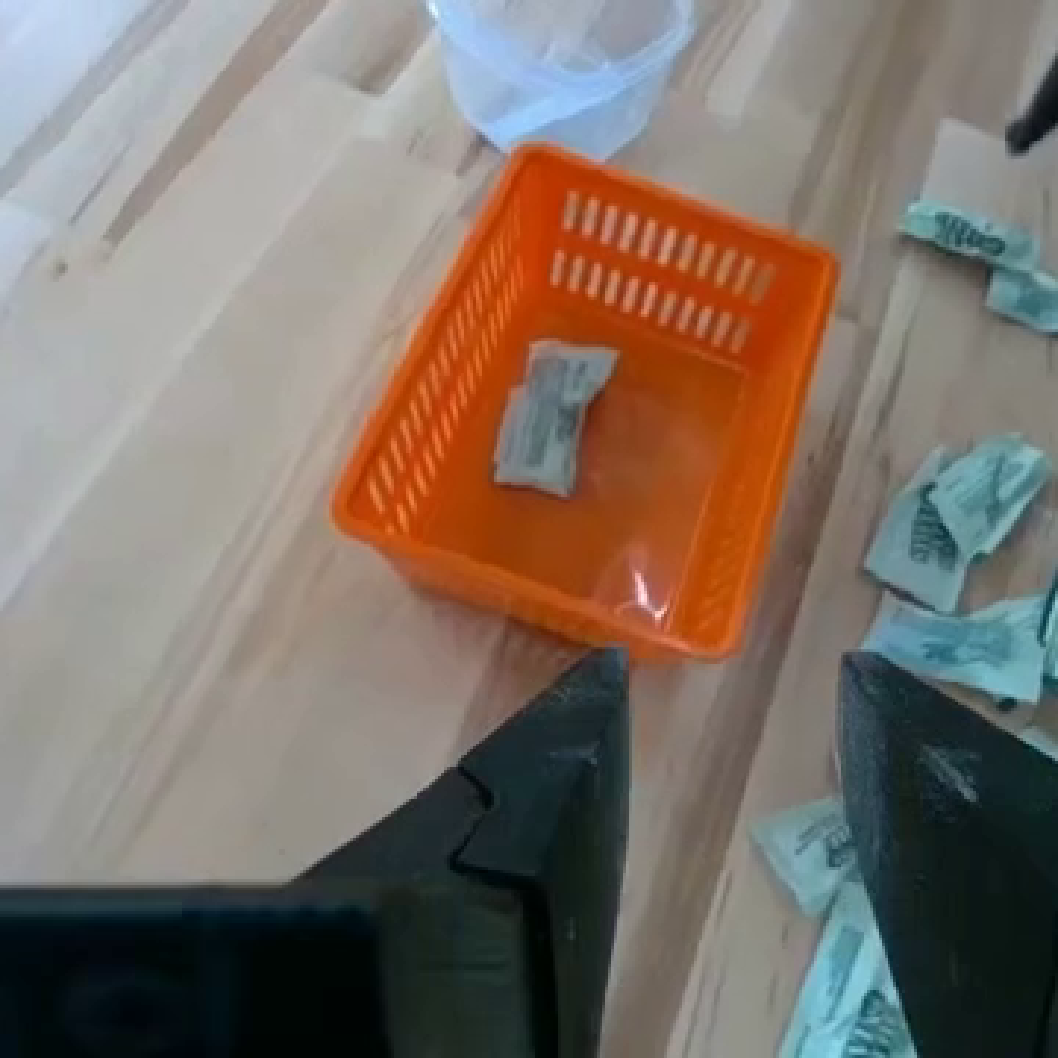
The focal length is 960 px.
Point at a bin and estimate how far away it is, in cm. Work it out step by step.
Position in the image: (418, 483)
Edge pixels: (410, 338), (787, 479)
Span in pixels = √((787 − 410)² + (479 − 338)²) = 403 px
True span ≈ 11.3 cm
Depth = focal length × true span ÷ span in pixels = 960 × 11.3 ÷ 403 = 26.9 cm
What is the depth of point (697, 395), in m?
0.344
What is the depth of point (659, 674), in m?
0.299
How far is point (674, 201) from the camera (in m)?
0.311
